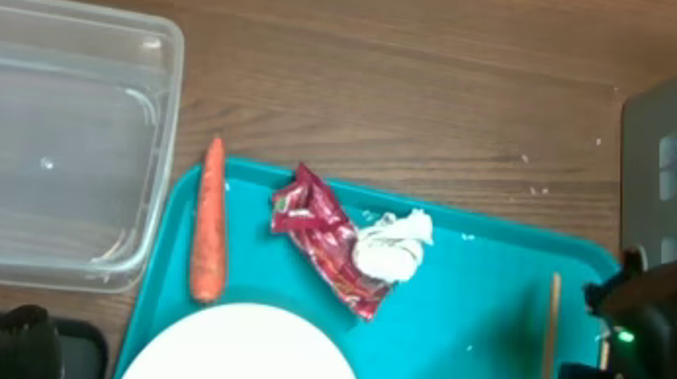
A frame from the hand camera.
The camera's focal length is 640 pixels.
If the gripper's shell got scuffed by the red wrapper, which side, left or right in the camera's view, would the scuff most likely be on?
a. left b. right
-> a
In a left-right mirrored copy of the photo, which side of the red wrapper is the carrot on, right or left?
a. right b. left
-> a
To keep the carrot in view, which half of the photo should you cover, the left or right?
a. right b. left
-> a
